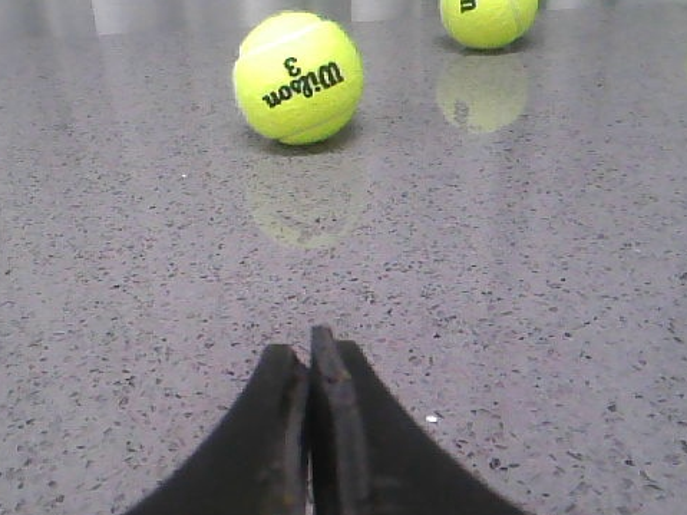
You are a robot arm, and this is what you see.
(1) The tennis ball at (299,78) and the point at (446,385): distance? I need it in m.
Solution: 0.186 m
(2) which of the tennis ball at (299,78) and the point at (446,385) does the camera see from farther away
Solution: The tennis ball at (299,78)
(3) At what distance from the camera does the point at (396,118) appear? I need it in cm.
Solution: 40.6 cm
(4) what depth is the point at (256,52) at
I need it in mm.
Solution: 345 mm
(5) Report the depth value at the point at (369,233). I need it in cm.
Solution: 29.0 cm
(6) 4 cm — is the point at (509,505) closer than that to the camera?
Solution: Nope
